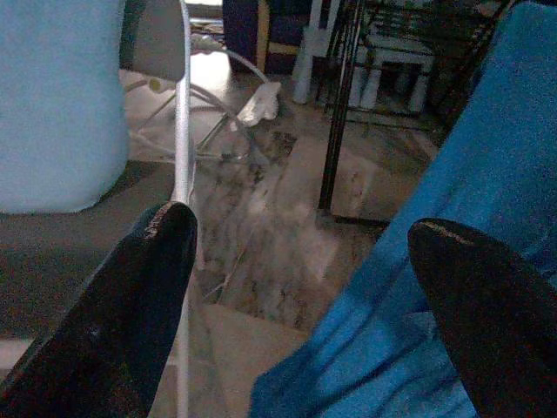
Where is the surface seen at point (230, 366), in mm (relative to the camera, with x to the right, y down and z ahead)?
(-113, 340, 763)

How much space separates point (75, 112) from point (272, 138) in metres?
1.007

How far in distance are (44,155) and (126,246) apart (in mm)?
463

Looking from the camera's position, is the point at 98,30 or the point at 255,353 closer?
the point at 98,30

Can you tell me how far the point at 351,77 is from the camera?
2.998 feet

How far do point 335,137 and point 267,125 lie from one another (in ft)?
1.807

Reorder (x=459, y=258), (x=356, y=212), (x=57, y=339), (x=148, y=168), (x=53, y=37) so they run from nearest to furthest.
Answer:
(x=57, y=339) → (x=459, y=258) → (x=53, y=37) → (x=148, y=168) → (x=356, y=212)

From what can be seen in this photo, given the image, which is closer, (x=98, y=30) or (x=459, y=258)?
(x=459, y=258)

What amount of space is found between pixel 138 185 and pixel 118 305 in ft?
1.790

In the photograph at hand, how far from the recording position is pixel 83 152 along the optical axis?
0.452 metres

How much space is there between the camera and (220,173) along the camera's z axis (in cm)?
121.4

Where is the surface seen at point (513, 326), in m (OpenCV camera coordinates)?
(0.041, 0.021, 0.063)

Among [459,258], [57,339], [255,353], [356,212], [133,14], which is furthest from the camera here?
[356,212]

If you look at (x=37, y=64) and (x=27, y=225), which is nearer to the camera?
(x=37, y=64)

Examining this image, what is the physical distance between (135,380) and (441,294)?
0.227ft

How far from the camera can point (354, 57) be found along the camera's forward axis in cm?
89.4

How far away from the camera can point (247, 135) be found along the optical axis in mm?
1138

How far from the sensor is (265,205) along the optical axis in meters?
1.128

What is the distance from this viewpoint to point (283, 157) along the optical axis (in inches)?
52.15

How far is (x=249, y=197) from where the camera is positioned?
3.759 ft

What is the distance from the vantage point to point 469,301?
74 millimetres

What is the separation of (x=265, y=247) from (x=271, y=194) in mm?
226

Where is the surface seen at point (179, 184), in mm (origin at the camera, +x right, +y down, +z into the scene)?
(-156, -37, 540)
